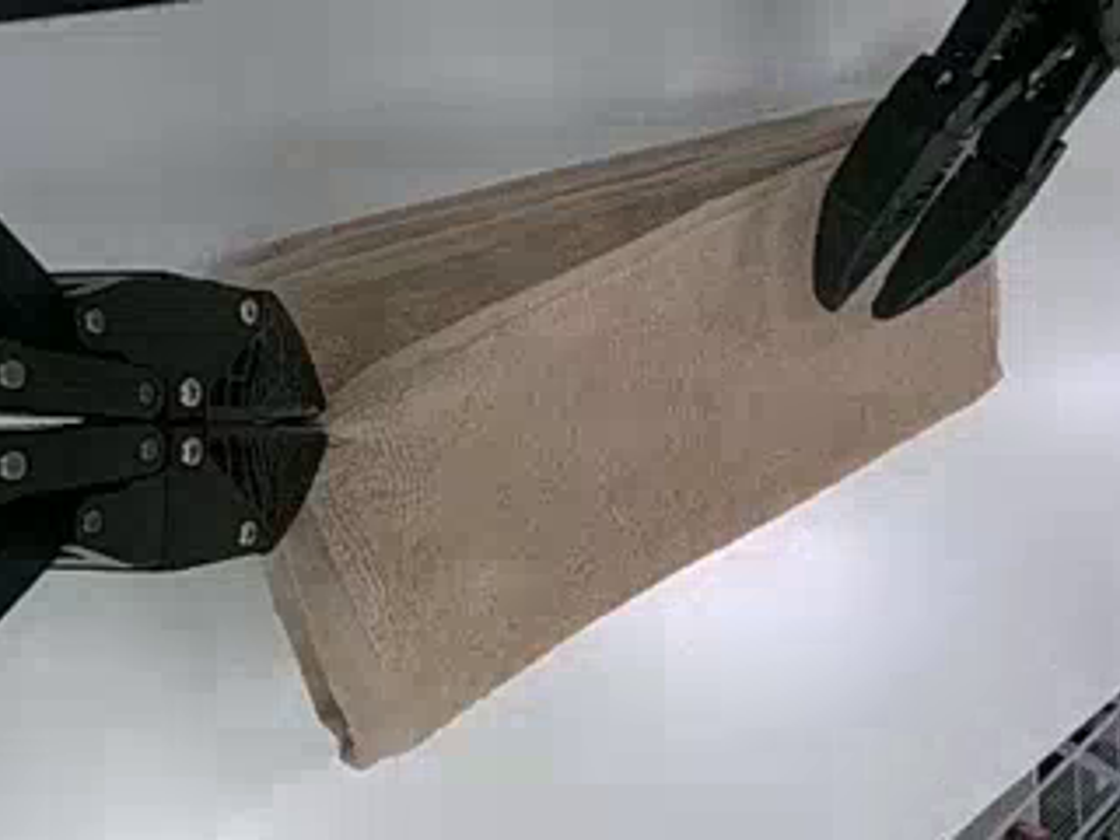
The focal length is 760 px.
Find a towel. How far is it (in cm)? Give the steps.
Location: (614, 421)
Opposite edges: (472, 193), (699, 559)
Span in pixels = sqrt((699 - 472)^2 + (559 - 193)^2) = 431 px
Actual span: about 19.0 cm
Distance from the camera = focal length * actual span / span in pixels = 760 * 19.0 / 431 = 33.5 cm
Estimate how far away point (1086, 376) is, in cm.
51.8
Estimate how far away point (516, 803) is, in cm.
35.3
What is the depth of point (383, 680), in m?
0.281
